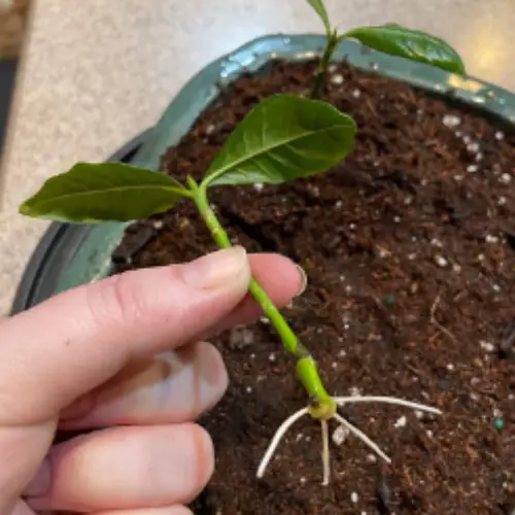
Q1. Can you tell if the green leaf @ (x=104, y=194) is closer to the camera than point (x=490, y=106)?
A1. yep

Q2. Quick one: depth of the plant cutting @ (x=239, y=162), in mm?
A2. about 263 mm

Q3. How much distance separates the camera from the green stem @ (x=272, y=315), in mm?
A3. about 249 mm

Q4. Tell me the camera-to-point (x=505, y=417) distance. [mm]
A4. about 291 mm

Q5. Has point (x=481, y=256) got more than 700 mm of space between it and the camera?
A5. nope

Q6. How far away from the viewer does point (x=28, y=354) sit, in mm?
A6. about 237 mm

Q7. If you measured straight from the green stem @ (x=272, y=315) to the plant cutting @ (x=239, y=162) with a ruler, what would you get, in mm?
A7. about 38 mm

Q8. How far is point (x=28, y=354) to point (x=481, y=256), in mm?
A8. about 133 mm

